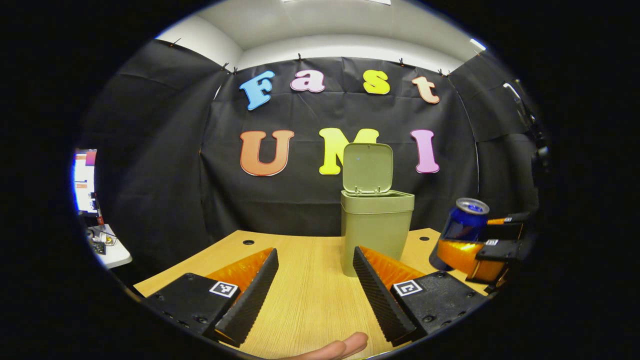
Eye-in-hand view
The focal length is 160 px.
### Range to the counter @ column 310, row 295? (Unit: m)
I'd estimate 0.296 meters.

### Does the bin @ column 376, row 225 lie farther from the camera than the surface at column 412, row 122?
No.

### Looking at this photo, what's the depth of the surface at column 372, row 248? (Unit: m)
0.348 meters from the camera.

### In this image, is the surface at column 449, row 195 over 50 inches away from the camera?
No.

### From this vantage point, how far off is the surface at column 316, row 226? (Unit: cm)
I'd say 77.5 centimeters.

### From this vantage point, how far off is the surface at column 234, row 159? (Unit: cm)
Estimated at 75.9 centimeters.

